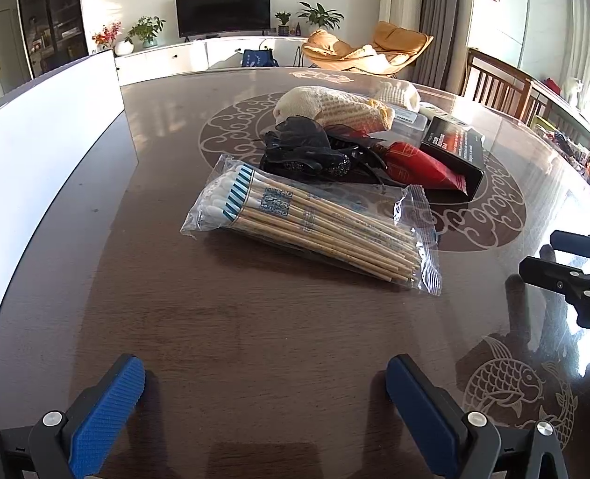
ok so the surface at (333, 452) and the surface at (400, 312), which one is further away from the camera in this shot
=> The surface at (400, 312), by depth.
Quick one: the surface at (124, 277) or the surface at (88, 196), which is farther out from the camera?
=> My answer is the surface at (88, 196).
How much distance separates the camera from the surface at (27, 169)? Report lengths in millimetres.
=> Maybe 139 millimeters.
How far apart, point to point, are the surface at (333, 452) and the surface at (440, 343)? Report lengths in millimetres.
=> It comes to 72 millimeters.
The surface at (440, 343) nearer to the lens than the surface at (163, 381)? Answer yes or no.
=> No.
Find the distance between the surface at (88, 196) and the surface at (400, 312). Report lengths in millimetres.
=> It's about 227 millimeters.
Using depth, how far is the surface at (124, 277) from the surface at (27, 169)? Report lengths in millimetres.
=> About 130 millimeters, straight-line.
